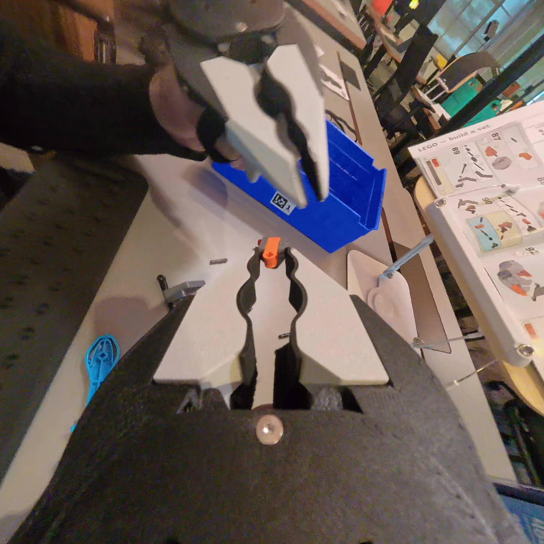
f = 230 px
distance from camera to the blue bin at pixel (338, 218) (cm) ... 36.4
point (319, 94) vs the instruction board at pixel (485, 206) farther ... instruction board at pixel (485, 206)
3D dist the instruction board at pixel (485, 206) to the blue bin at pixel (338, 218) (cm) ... 18.5
